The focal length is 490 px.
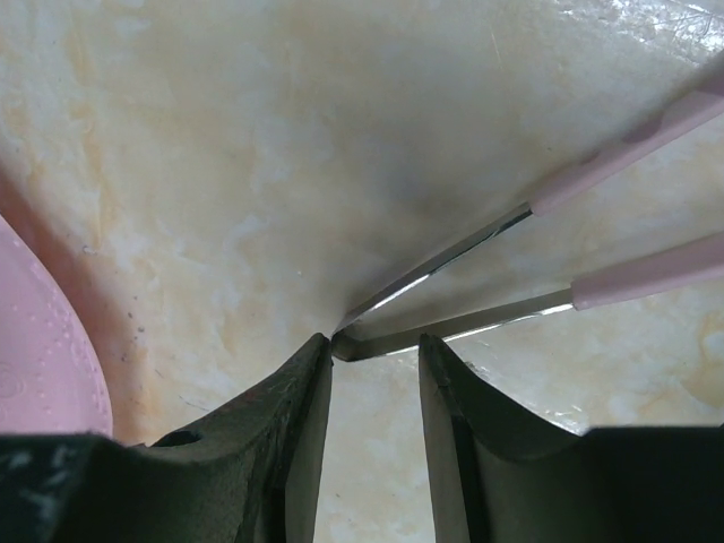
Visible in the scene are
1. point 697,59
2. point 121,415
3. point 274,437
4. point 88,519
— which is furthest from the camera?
point 121,415

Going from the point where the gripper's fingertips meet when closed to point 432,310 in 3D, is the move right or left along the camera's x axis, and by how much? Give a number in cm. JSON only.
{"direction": "right", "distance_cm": 2.1}

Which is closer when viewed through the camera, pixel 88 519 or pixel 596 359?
pixel 88 519

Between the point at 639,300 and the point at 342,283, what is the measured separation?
3.97 inches

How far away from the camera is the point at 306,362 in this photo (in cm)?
11.6

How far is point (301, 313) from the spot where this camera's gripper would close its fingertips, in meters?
0.051

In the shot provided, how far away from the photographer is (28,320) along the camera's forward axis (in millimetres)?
229

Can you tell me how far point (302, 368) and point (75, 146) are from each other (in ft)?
0.479

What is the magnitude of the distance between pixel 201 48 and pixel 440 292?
11.5 centimetres

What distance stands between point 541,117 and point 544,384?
0.092m

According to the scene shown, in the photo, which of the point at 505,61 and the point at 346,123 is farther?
the point at 346,123

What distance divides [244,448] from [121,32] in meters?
0.164

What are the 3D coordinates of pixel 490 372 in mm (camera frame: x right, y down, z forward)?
(47, 37, 176)

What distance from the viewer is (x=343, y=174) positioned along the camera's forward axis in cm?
16.7

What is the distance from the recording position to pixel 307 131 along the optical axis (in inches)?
6.50

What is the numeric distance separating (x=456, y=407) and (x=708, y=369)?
116 millimetres

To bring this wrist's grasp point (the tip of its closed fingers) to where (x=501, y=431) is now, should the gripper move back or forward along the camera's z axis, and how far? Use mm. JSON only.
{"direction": "back", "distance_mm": 74}

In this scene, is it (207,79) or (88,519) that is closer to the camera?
(88,519)

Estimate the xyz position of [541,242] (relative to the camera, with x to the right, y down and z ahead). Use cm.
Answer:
(5.8, -0.9, 15.4)

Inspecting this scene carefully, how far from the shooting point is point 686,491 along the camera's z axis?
0.030 m

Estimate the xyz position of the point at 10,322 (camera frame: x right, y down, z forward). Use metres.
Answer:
(-0.162, 0.024, 0.234)

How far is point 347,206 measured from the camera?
0.558 ft

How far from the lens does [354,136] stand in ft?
0.528

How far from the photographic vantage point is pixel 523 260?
15.8cm

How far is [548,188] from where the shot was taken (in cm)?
14.8

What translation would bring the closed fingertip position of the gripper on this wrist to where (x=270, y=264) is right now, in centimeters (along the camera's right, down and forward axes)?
(-3.9, -2.4, 3.8)

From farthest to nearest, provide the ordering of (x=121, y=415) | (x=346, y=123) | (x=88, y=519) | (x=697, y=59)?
1. (x=121, y=415)
2. (x=346, y=123)
3. (x=697, y=59)
4. (x=88, y=519)
